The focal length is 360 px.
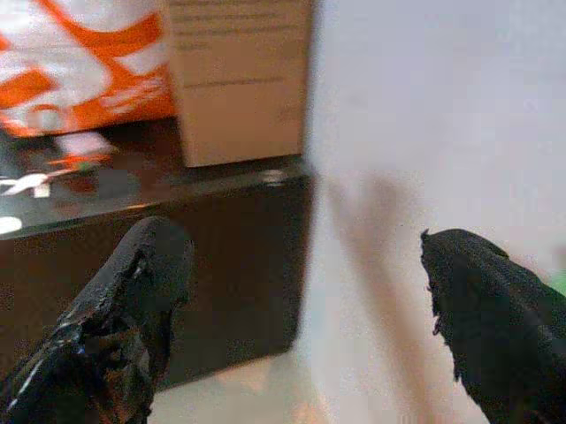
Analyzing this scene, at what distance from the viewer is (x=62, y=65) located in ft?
1.59

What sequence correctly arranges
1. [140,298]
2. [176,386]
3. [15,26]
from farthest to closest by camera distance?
1. [176,386]
2. [15,26]
3. [140,298]

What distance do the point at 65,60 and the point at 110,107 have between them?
0.08m

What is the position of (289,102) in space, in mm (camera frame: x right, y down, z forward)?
(7, -139, 467)

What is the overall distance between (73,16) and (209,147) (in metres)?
0.24

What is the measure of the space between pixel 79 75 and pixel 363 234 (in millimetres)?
448

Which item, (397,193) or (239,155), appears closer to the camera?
(397,193)

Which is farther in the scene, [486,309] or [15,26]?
[15,26]

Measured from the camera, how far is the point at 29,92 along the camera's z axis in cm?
50.0

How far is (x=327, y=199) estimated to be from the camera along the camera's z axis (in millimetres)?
510

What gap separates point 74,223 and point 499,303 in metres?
0.46

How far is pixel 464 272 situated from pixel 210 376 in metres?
0.86

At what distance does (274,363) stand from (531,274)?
2.781 feet

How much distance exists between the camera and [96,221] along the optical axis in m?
0.43

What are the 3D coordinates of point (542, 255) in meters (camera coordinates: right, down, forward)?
(0.158, 0.029, 0.218)

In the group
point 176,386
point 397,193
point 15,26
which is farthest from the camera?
point 176,386

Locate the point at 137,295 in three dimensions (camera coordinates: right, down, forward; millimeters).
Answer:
(-28, 17, 68)

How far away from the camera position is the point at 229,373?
83.2 cm

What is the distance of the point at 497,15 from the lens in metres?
0.21

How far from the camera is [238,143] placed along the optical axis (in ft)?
1.59

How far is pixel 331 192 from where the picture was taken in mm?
493

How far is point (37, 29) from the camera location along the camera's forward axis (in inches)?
17.93

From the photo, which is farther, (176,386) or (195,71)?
(176,386)
